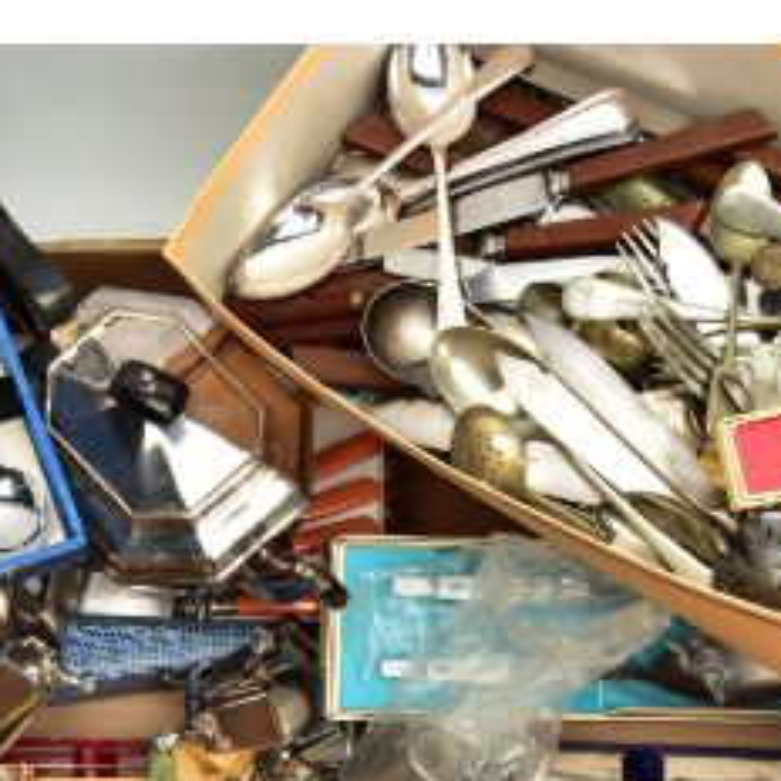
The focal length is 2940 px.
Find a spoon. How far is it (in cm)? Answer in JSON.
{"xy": [345, 207], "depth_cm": 150.2}
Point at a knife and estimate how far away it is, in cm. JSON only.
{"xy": [573, 180], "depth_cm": 150.2}
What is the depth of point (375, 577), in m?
1.538
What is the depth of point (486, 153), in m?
1.506
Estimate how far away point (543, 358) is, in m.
1.447
